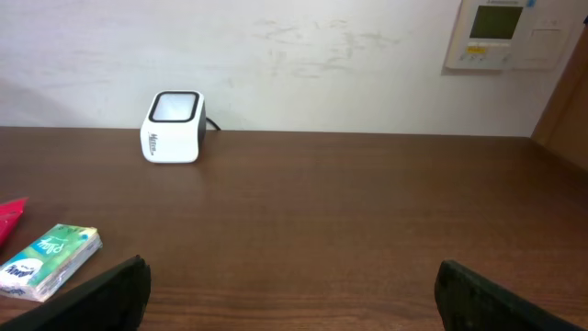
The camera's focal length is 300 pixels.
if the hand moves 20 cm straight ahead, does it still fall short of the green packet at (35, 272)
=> No
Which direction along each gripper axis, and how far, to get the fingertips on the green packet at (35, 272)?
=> Move 22.6 cm left, 12.3 cm down and 12.4 cm forward.
